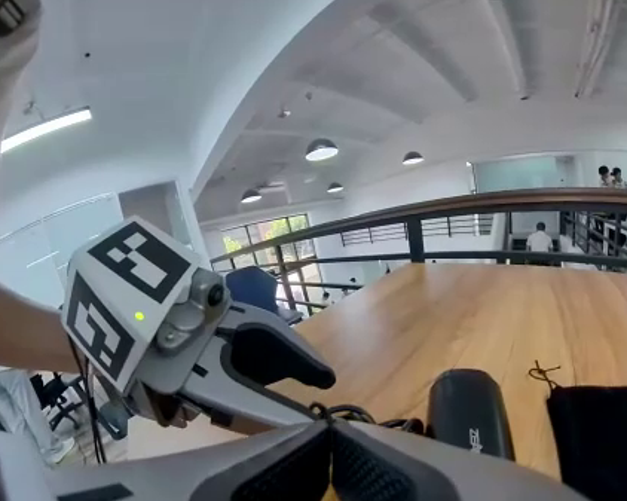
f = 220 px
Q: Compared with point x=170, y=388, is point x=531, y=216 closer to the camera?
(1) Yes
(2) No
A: (2)
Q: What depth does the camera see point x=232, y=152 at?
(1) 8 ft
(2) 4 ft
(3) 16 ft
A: (3)
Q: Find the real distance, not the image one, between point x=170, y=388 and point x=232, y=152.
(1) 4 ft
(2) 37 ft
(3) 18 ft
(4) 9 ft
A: (3)
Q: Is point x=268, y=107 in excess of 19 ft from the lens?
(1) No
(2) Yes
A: (1)
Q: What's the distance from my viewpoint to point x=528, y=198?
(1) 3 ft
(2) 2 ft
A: (2)
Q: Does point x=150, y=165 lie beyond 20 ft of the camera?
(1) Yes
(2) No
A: (2)
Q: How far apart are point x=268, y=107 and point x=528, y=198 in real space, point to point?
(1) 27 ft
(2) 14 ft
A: (2)
